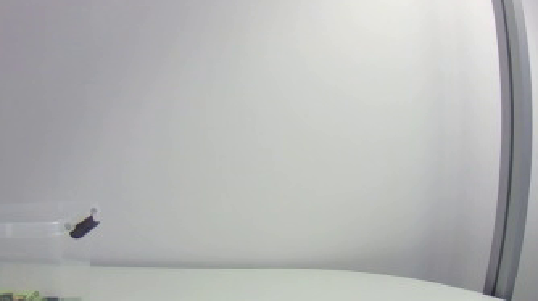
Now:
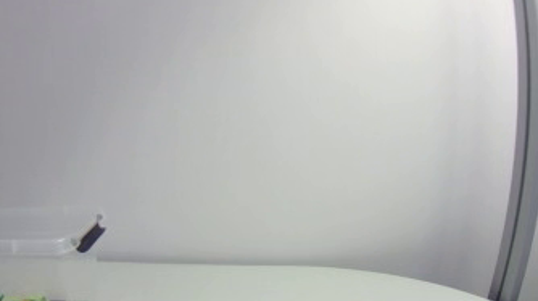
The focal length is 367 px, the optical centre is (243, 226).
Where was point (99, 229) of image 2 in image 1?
[93, 221]
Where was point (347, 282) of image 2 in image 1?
[343, 283]
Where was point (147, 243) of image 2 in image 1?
[141, 248]
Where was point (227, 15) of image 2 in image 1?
[219, 23]
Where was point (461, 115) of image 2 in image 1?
[448, 116]
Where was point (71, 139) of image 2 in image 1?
[67, 144]
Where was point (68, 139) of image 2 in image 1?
[64, 144]
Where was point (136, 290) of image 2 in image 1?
[133, 291]
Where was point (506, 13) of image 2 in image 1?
[488, 17]
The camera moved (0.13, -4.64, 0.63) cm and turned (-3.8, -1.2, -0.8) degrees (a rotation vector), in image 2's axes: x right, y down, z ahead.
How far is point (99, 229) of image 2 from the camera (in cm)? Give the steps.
In image 1: (93, 221)
Lens distortion: too large to triangulate
Depth ≈ 48.1 cm
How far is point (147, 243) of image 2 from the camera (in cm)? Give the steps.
In image 1: (141, 248)
Lens distortion: small
Corrected for the turn = (141, 248) rotated by (3.8, 1.2, 0.8) degrees = (149, 222)
Parallax in y = 222 − 243 = -21 px
Pixels from centre = 222 − 226 = -4 px
Depth = (focal length × move down − pixels from centre × move ahead) / parallax = (367 × (-4.64) − (-4) × 0.63) / (-21) = (-1702.88 − (-2.52)) / (-21) = -1700.36 / (-21) = 81.0 cm
